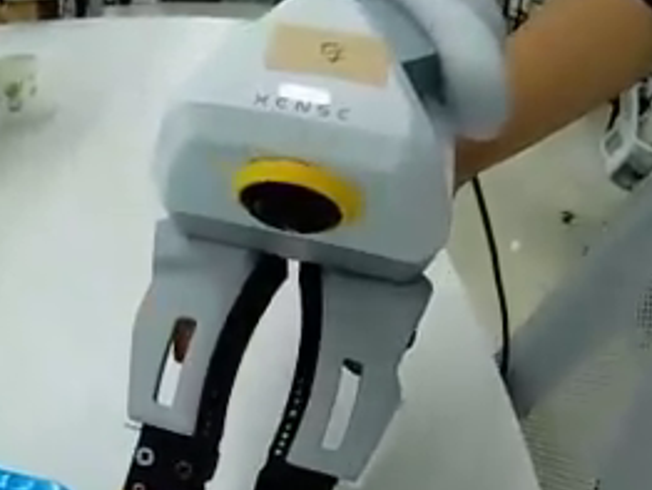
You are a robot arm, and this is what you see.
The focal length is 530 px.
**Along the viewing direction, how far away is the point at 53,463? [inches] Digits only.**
8.3

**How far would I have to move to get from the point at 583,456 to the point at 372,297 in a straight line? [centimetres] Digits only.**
21.7

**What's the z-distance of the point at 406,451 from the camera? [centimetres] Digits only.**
26.1

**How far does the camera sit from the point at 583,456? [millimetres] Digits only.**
272

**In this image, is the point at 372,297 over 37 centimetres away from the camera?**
Nope.

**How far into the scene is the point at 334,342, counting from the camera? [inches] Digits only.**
5.9

